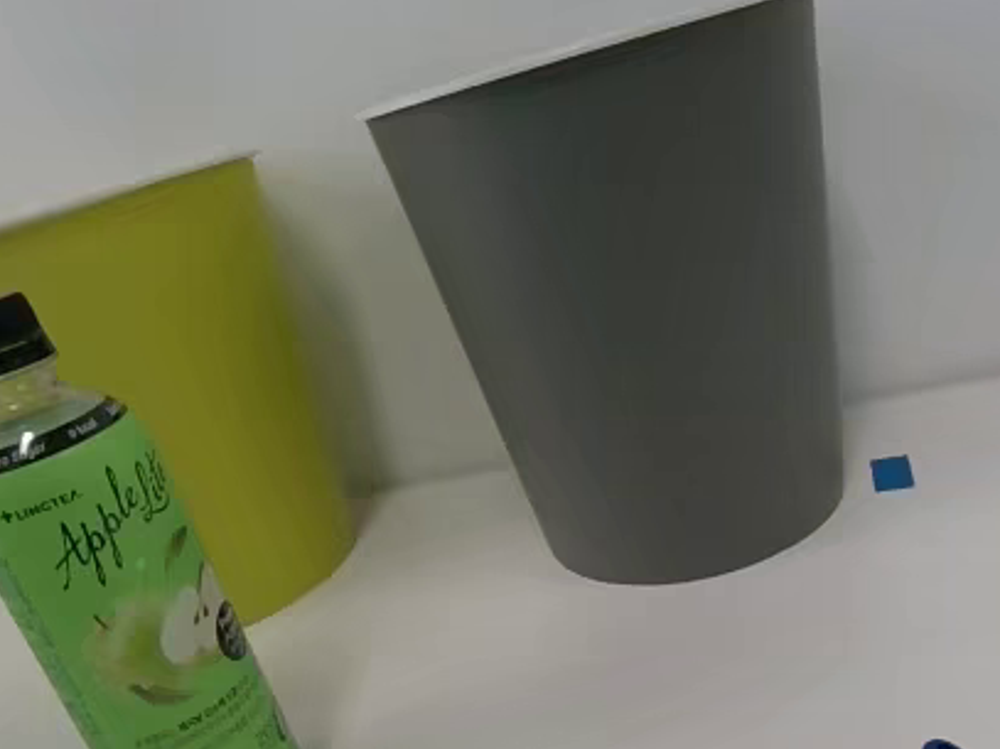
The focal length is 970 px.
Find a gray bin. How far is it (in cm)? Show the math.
Position in the image: (642, 288)
Edge pixels: (588, 51), (740, 565)
Apparent size = √((740 - 588)² + (565 - 51)²) = 536 px
Actual size ≈ 22.6 cm
Distance = focal length · actual size / apparent size = 970 · 22.6 / 536 = 40.9 cm
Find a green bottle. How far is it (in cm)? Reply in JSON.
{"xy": [74, 516], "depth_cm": 28.9}
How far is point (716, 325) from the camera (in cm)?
39.2
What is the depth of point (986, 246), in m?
0.532
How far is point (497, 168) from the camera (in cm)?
36.5
